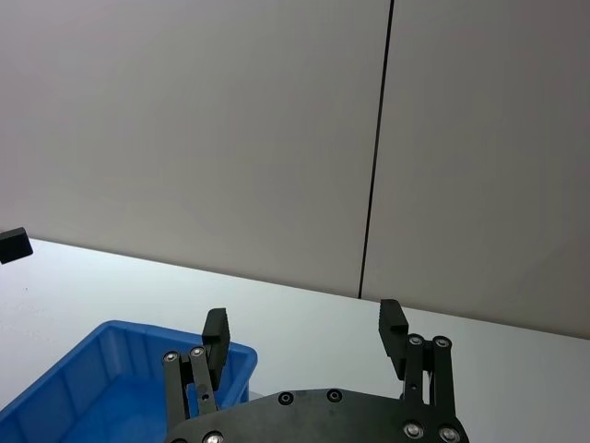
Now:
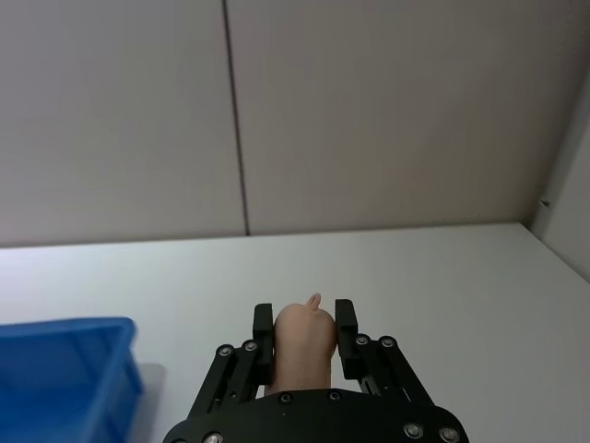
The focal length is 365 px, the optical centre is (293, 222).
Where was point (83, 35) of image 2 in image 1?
[263, 113]
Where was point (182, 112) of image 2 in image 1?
[326, 180]
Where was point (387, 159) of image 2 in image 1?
[517, 253]
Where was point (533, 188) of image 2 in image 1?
out of view
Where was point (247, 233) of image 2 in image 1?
[359, 295]
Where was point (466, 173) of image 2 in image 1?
out of view
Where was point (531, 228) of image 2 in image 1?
out of view
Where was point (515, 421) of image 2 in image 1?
out of view
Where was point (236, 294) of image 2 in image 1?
[341, 352]
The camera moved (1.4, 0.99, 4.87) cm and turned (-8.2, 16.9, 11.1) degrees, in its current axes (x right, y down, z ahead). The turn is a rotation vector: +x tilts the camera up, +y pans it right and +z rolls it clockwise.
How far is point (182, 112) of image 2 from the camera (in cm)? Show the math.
Same point in image 1: (326, 180)
Lens distortion: small
With the camera's turn undone = (326, 180) rotated by (8.2, -16.9, -11.1) degrees = (203, 129)
Shift in x = 203 - 182 = 21 px
Pixels from centre = 203 - 293 = -90 px
Depth = (focal length × move right - pixels from centre × move ahead) / shift = (365 × 1.4 - (-90) × 4.87) / 21 = (511 - (-438.3)) / 21 = 949.3 / 21 = 45.2 cm
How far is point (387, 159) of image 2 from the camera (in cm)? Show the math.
Same point in image 1: (517, 253)
Lens distortion: small
With the camera's turn undone = (517, 253) rotated by (8.2, -16.9, -11.1) degrees = (386, 171)
Shift in y = 171 - 159 = 12 px
Pixels from centre = 171 - 222 = -51 px
Depth = (focal length × move down - pixels from centre × move ahead) / shift = (365 × 0.99 - (-51) × 4.87) / 12 = (361.35 - (-248.37)) / 12 = 609.72 / 12 = 50.8 cm
